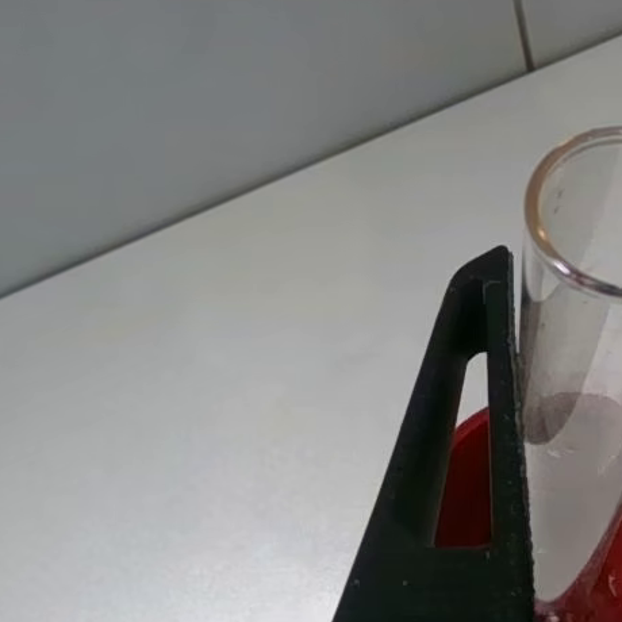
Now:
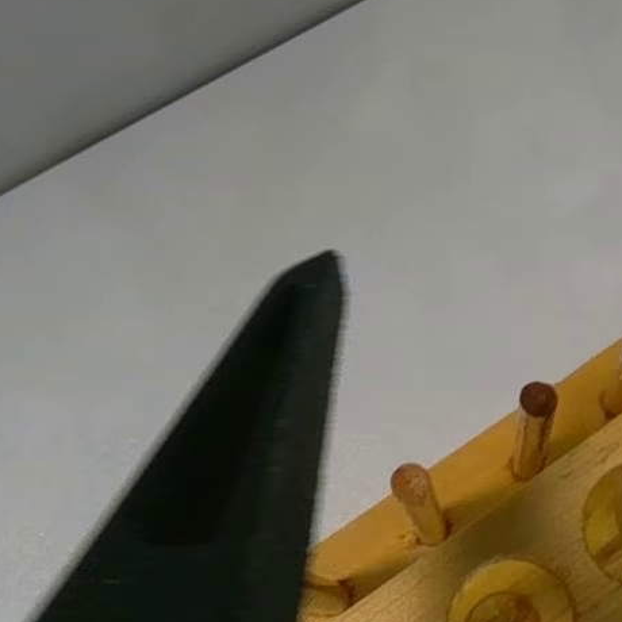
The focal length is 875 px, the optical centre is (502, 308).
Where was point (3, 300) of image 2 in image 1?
[574, 125]
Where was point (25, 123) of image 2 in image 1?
[606, 3]
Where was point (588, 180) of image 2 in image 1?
out of view
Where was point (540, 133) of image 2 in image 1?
out of view
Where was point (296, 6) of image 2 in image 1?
out of view
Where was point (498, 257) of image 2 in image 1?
out of view
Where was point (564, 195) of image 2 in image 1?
out of view
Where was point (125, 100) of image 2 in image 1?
out of view
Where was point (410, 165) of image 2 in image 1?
out of view
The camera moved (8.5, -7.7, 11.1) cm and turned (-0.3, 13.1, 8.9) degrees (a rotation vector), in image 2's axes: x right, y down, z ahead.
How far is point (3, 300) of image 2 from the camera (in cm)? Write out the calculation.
In image 1: (574, 125)
Lens distortion: small
Without the rotation = (574, 125) rotated by (0.3, -13.1, -8.9) degrees = (344, 125)
Parallax in x = 344 - 3 = 341 px
Pixels from centre = 344 - 502 = -158 px
Depth = (focal length · move right - pixels from centre · move ahead) / parallax = (875 · 8.5 - (-158) · 11.1) / 341 = (7437.5 - (-1753.8)) / 341 = 9191.3 / 341 = 27.0 cm
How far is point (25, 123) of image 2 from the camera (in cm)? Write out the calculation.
In image 1: (606, 3)
Lens distortion: small
Without the rotation = (606, 3) rotated by (0.3, -13.1, -8.9) degrees = (357, -1)
Parallax in x = 357 - 25 = 332 px
Pixels from centre = 357 - 502 = -145 px
Depth = (focal length · move right - pixels from centre · move ahead) / parallax = (875 · 8.5 - (-145) · 11.1) / 332 = (7437.5 - (-1609.5)) / 332 = 9047 / 332 = 27.2 cm
